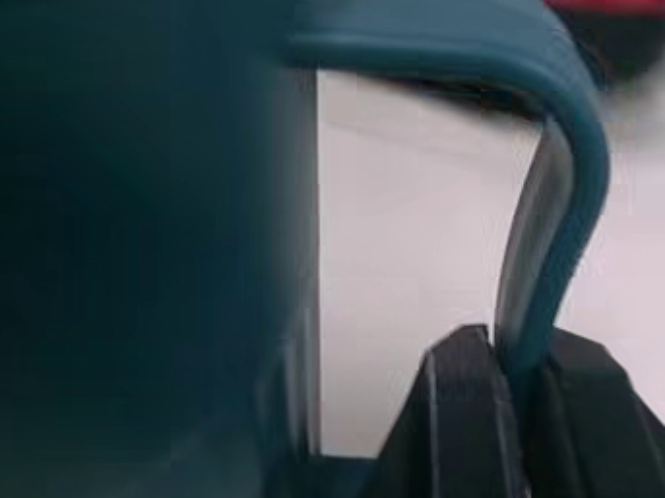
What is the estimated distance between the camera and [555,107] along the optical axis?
0.213 feet

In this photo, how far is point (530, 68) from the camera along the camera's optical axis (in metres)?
0.06

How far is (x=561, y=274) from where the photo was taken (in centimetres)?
7.2

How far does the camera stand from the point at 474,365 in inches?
2.89

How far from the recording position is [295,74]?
6.9cm

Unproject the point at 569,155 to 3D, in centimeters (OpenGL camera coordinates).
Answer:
(2.1, 0.8, -6.7)

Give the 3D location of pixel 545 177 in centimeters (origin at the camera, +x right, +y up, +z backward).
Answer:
(2.1, 0.7, -7.4)

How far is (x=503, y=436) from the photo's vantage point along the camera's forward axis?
6.5 cm

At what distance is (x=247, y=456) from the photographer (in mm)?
78

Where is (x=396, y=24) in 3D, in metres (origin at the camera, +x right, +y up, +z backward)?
(0.005, 0.019, -0.066)

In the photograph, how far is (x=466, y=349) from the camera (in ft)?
0.25

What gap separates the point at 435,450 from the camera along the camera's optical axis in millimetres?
64
